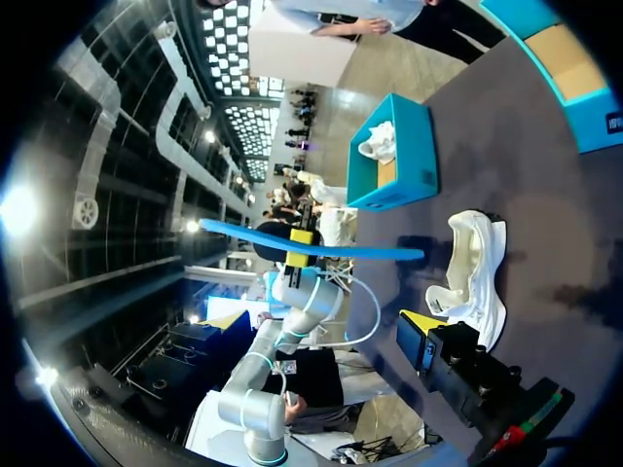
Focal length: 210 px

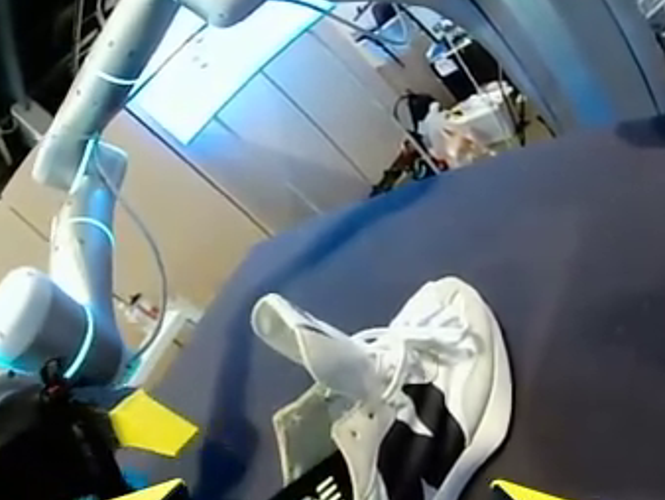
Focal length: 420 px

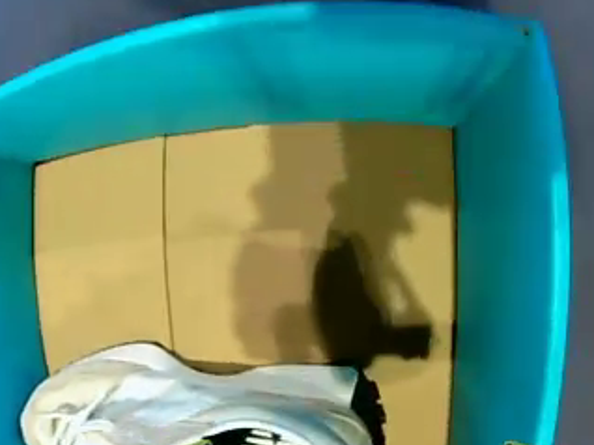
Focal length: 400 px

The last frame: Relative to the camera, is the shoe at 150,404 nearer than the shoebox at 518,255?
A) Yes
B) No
B

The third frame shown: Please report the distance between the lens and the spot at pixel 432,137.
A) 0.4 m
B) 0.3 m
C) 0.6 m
B

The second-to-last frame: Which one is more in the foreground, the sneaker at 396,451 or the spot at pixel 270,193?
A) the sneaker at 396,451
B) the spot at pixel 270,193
A

